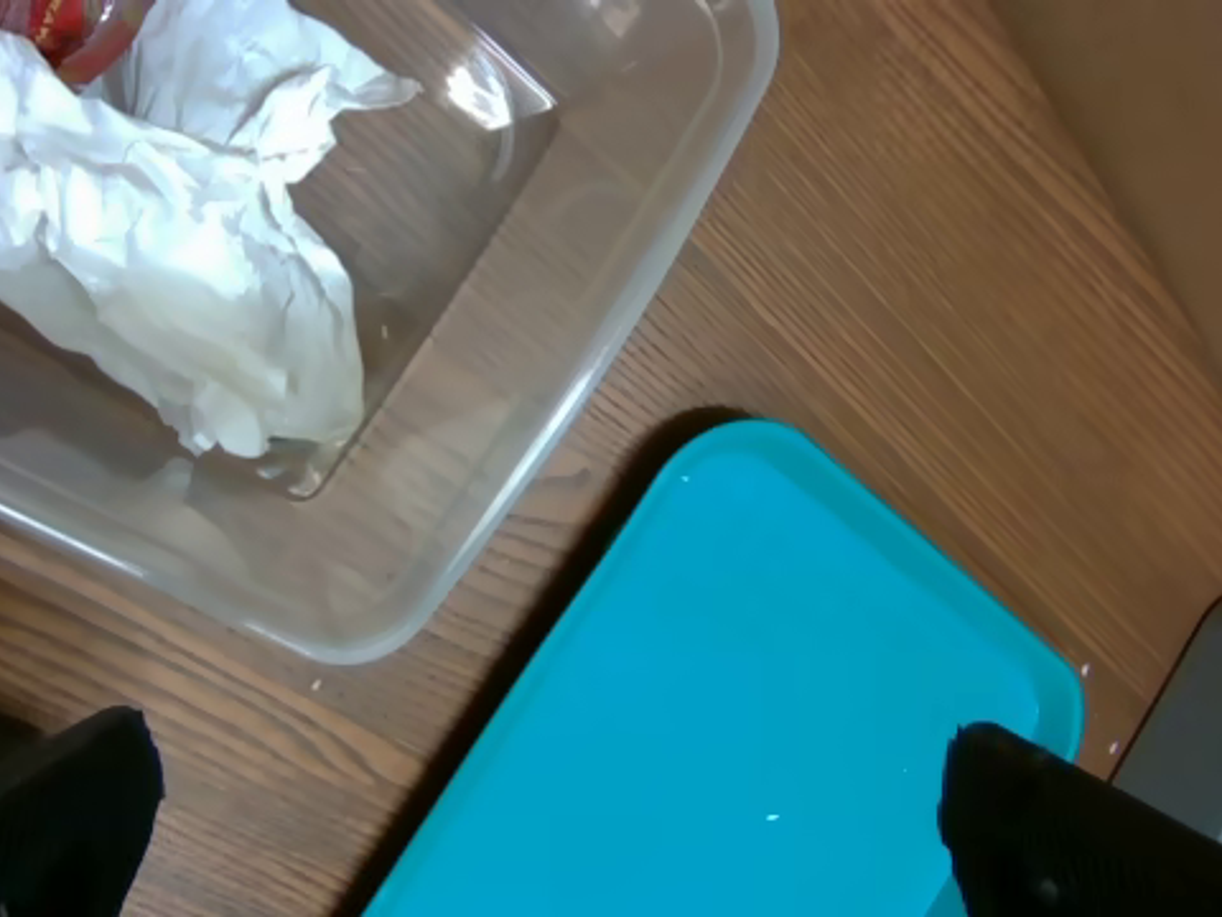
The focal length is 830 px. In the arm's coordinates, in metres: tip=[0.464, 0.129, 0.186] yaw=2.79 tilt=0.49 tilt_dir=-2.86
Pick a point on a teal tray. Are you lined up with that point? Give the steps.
Teal tray: pixel (698, 775)
Spot straight below the gripper: (317, 469)
Gap right in the picture: about 0.150 m
Gap up in the picture: about -0.140 m
Picture right, in the arm's axes = (cos(yaw), sin(yaw)) = (cos(2.79), sin(2.79)) = (-0.939, 0.344)
Picture up, in the arm's axes = (-sin(yaw), cos(yaw)) = (-0.344, -0.939)
Move = gap right * picture right + gap up * picture up = 0.150 * (-0.939, 0.344) + (-0.140) * (-0.344, -0.939) = (-0.093, 0.183) m
New position = tip + move = (0.464, 0.129) + (-0.093, 0.183) = (0.371, 0.312) m
Length of the move = sqrt((-0.093)^2 + 0.183^2) = 0.205 m
Lined up (within 0.02 m)? 0.205 >= 0.02, so no
